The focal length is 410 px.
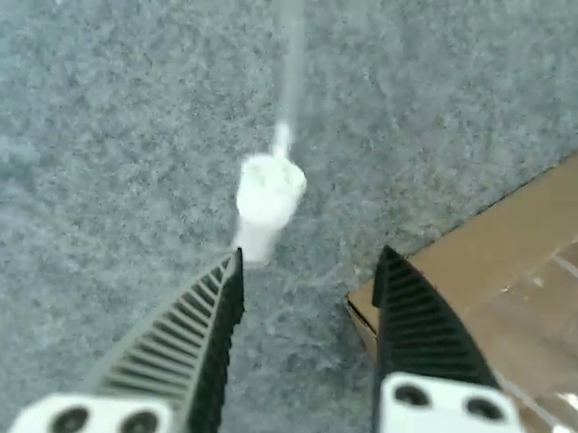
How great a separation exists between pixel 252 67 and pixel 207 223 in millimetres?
63

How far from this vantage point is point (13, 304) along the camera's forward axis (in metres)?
0.16

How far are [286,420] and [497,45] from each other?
0.629 ft

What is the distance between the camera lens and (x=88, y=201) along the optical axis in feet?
0.52

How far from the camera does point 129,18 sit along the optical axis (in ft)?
0.47

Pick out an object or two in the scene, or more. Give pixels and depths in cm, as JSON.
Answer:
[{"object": "grey carpeted table", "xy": [108, 134], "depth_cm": 15.2}, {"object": "brown cardboard box", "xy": [471, 262], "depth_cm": 17.8}]

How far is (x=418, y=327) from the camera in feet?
0.32

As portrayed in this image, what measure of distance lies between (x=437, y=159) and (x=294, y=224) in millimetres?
67

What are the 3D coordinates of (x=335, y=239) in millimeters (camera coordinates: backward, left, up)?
(-178, -20, -10)

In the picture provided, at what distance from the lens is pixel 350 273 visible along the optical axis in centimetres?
18.3

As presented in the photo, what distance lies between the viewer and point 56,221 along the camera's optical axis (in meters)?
0.16

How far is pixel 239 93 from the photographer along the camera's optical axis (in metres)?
0.16

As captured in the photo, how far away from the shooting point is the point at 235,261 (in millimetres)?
122

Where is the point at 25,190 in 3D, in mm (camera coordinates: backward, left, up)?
(-152, 97, 9)

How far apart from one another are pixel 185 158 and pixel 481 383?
0.12 metres
